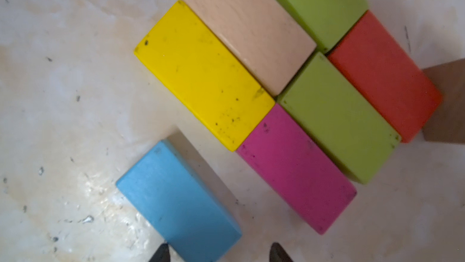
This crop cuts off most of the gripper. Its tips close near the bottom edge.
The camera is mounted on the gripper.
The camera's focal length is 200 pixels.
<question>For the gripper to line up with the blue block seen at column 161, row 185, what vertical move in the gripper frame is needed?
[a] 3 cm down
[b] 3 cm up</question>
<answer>b</answer>
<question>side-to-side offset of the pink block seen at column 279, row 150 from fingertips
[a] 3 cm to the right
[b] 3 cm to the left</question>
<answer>a</answer>
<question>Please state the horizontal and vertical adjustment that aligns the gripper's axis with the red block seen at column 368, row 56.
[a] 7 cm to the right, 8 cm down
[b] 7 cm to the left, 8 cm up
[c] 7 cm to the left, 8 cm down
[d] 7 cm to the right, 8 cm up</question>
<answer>d</answer>
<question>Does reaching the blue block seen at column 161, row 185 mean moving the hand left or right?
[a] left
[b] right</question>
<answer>a</answer>
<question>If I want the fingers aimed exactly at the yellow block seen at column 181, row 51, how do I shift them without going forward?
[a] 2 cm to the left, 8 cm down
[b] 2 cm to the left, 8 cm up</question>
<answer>b</answer>
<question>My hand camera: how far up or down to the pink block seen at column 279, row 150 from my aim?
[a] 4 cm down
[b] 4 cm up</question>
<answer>b</answer>
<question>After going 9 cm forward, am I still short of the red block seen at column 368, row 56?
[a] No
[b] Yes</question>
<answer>a</answer>
